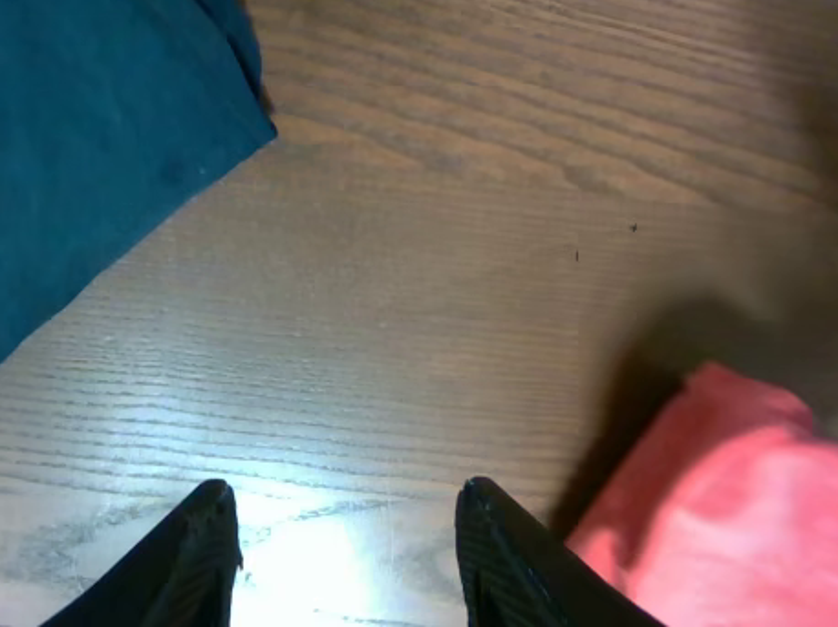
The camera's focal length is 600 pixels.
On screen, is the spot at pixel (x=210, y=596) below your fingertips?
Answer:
Yes.
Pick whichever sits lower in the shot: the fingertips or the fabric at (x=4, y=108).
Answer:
The fingertips are lower in the shot.
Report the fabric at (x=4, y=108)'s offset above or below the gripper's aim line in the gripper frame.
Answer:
You'd move 4.1cm up.
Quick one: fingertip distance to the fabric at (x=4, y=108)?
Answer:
Looks like 19.1cm.
